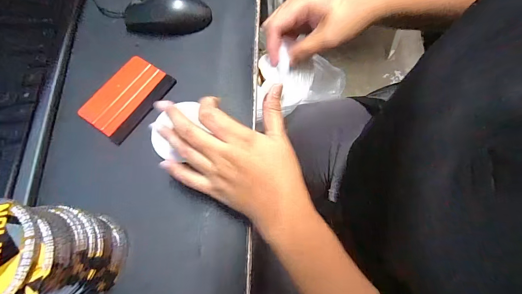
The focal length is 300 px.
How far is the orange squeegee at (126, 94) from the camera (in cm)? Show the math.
Endpoints: (155, 66), (96, 130)
Actual size ≈ 10.5 cm
Size in the image = √((155 − 96)² + (130 − 66)²) = 87 px
Distance from the camera = focal length × actual size / size in the image = 300 × 10.5 / 87 = 36.2 cm
